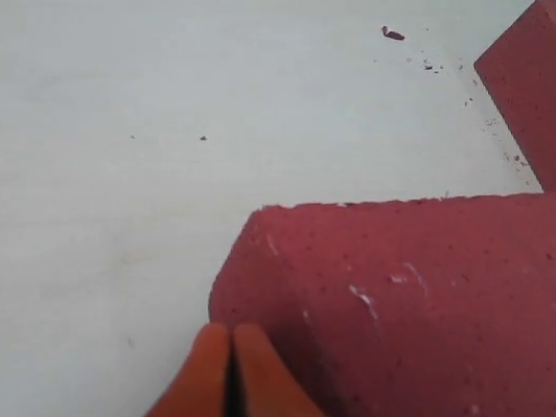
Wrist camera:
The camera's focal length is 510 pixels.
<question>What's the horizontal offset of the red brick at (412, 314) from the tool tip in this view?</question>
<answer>right: 38 millimetres</answer>
